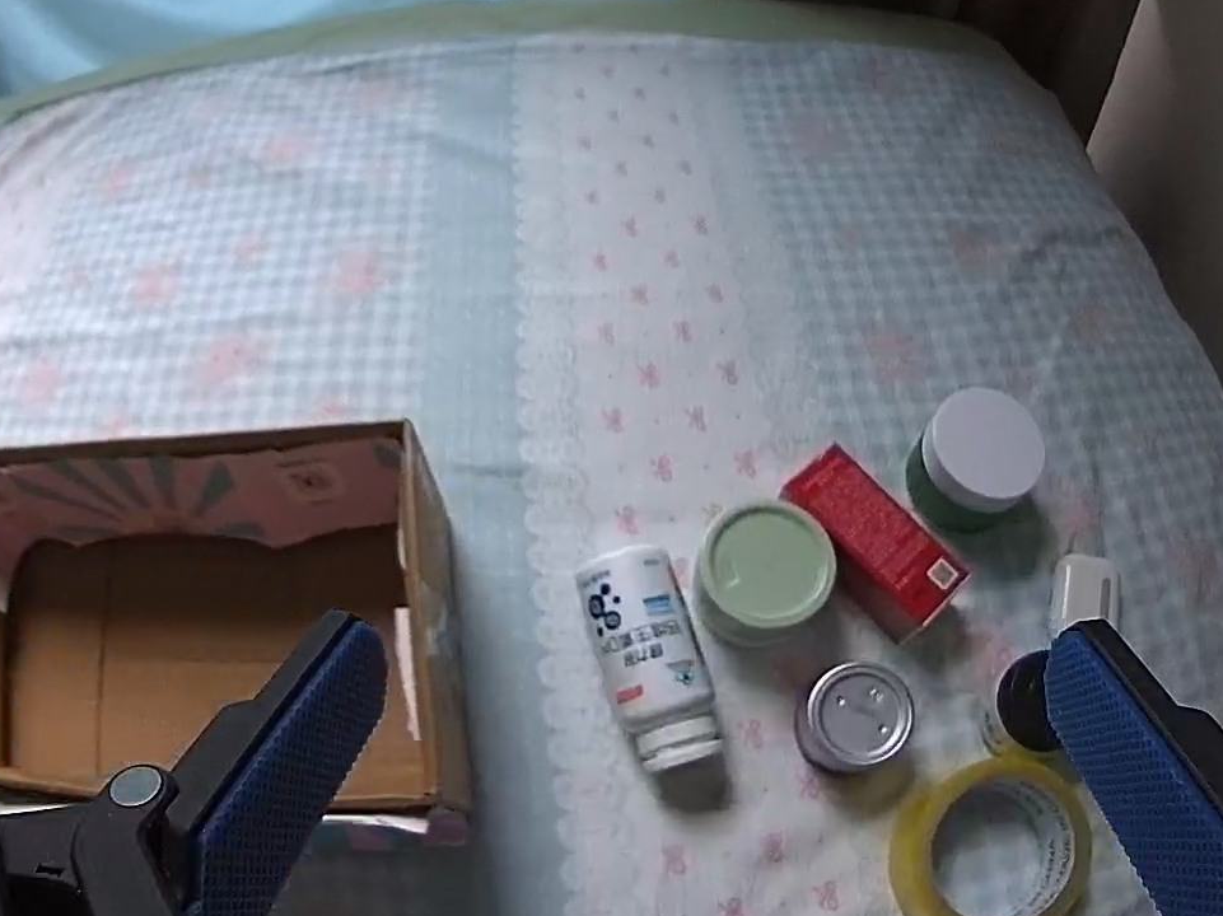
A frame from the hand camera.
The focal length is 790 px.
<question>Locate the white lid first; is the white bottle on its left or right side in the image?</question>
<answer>left</answer>
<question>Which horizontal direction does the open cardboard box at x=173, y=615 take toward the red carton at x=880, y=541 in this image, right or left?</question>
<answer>right</answer>
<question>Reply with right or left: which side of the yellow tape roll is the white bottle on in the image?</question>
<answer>left</answer>
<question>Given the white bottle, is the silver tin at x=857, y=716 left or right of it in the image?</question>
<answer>right</answer>
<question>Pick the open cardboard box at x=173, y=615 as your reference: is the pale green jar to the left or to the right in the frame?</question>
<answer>right</answer>
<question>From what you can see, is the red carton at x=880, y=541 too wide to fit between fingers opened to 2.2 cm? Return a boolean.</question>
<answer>true</answer>
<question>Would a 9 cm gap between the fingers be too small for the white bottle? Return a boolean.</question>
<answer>false</answer>
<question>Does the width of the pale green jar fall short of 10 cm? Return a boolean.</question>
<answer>true</answer>
